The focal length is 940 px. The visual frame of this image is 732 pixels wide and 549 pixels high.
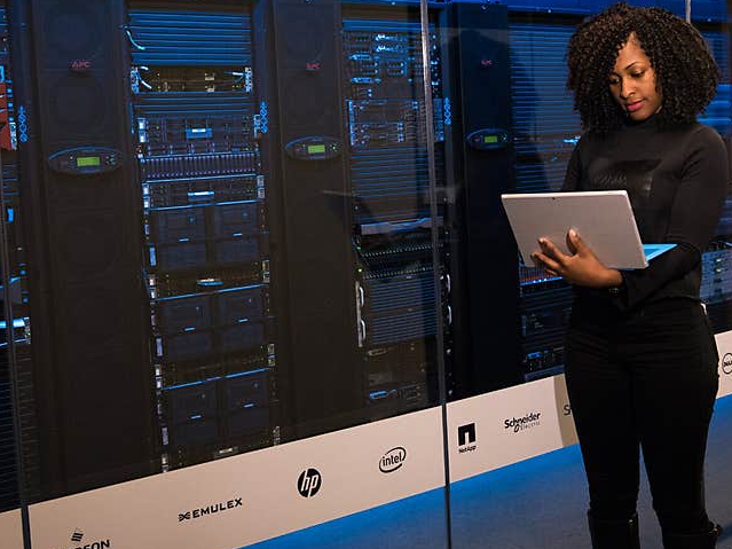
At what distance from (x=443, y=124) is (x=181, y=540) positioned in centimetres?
162

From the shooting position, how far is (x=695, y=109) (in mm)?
1940

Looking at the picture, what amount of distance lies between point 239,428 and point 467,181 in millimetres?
1145

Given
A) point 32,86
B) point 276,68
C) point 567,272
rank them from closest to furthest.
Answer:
point 567,272 < point 32,86 < point 276,68

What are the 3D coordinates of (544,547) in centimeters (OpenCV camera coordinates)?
(52, 79, 274)

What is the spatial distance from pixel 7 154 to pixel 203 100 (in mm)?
568

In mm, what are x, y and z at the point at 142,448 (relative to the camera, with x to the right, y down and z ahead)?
(-574, 447, 2403)

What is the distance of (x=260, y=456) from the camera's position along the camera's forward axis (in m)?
2.21

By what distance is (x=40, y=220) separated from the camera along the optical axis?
2.21 m

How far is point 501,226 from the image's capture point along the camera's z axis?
10.6 feet

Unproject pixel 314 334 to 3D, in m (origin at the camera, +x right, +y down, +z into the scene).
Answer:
(-0.15, 0.17, 2.69)

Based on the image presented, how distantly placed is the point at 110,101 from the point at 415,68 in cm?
100

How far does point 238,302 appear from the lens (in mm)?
2580

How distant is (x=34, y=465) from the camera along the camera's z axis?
2.18 m

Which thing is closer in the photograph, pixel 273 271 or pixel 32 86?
pixel 32 86

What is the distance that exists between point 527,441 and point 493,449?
14cm

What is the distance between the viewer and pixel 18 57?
2.16 metres

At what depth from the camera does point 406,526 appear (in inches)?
108

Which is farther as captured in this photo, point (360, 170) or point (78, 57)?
point (360, 170)

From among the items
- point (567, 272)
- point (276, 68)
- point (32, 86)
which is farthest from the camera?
point (276, 68)

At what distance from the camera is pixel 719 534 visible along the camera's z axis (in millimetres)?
2907

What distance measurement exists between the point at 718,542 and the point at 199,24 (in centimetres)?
215

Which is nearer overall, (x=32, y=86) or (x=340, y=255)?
(x=32, y=86)
